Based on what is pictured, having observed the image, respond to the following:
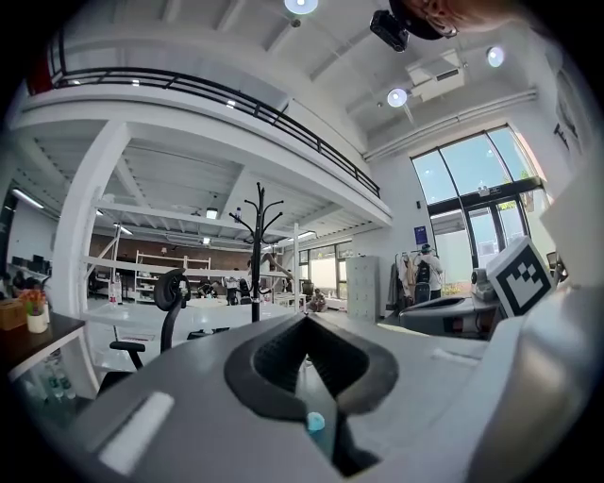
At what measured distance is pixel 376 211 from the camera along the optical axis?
301.7cm

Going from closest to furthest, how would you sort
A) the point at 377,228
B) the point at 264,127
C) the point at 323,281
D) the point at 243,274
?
the point at 243,274 → the point at 264,127 → the point at 377,228 → the point at 323,281

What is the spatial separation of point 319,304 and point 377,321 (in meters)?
1.963

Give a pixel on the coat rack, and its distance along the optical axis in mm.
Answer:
[256, 250], 860 mm

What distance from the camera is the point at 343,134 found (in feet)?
10.737

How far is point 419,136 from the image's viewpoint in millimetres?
2675

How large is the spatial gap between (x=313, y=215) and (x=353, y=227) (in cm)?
169.1

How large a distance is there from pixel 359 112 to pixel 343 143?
1165 millimetres

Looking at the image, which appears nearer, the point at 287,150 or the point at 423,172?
the point at 287,150

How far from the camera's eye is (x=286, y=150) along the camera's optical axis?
158.3 centimetres

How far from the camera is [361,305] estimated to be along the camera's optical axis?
3598 millimetres

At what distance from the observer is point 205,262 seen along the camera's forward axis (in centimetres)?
428.3

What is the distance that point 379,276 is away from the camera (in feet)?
11.955

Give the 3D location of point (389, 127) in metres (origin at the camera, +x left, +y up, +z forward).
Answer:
(-2.726, 3.590, 3.408)

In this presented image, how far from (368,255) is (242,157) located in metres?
3.937

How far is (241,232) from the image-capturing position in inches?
55.84

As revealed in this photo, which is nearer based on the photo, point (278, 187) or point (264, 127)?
point (264, 127)

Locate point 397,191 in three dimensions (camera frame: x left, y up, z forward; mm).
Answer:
(-2681, 1410, 3500)
